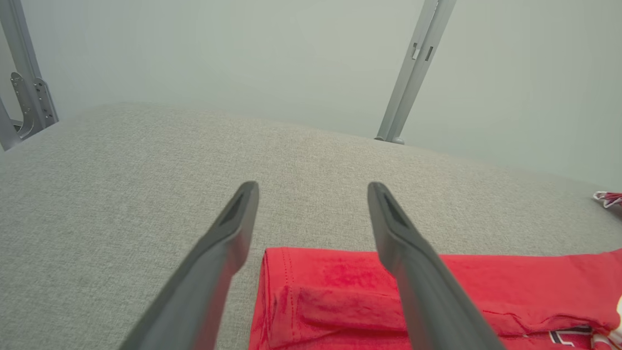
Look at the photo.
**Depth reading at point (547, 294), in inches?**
9.0 inches

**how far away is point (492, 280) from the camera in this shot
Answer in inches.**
9.2 inches

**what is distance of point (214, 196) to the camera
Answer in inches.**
10.4 inches

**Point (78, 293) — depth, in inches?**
6.7 inches

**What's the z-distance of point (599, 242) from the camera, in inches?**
13.2 inches

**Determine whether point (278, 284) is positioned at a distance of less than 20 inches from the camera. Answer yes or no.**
yes

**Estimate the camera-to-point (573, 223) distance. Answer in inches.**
14.1 inches

